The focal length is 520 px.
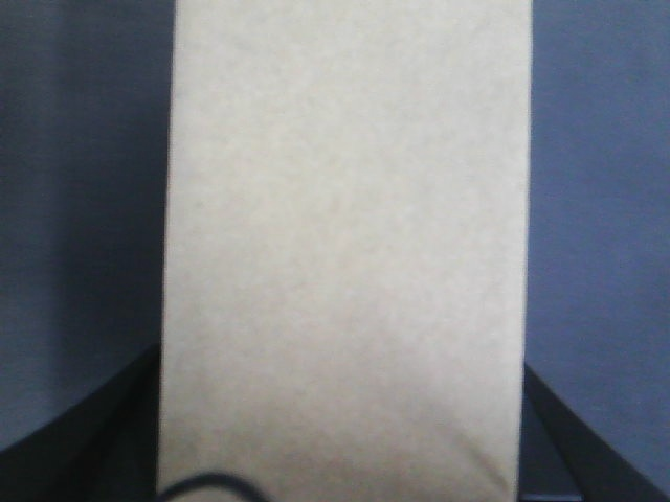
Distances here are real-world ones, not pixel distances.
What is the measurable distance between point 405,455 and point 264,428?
0.068 ft

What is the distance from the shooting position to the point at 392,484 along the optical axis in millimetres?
75

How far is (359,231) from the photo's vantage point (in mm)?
76

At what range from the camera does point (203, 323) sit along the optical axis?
0.252 feet

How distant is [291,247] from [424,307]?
22 millimetres

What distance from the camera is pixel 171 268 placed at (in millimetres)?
80

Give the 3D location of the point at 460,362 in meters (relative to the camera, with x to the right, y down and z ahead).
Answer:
(0.020, 0.020, 0.076)

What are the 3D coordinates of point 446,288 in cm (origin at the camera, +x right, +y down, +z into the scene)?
(1.8, 0.9, 7.7)

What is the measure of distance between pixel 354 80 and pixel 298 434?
0.176 ft

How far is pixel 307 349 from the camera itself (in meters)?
0.076

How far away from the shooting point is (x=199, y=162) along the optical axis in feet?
0.263

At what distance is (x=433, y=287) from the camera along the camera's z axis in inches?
3.00

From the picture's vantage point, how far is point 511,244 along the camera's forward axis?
8.0 centimetres

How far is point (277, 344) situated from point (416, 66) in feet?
0.153

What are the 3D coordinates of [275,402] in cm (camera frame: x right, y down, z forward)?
(-0.7, 2.5, 7.6)

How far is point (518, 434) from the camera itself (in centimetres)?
7.9
